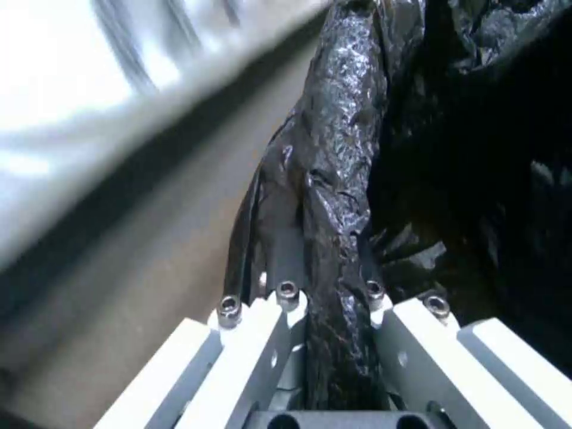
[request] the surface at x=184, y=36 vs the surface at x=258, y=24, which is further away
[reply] Between the surface at x=184, y=36 and the surface at x=258, y=24, the more distant from the lens is the surface at x=258, y=24.
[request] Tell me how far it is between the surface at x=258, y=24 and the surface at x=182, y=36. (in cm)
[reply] The direct distance between the surface at x=258, y=24 and the surface at x=182, y=36 works out to 9.4 cm.
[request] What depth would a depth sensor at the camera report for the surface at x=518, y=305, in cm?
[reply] The distance between the lens and the surface at x=518, y=305 is 20.6 cm.
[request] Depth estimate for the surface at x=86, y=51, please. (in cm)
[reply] From the viewpoint of this photo, the surface at x=86, y=51 is 15.5 cm away.
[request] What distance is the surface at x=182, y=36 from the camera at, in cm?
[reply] The surface at x=182, y=36 sits 20.4 cm from the camera.
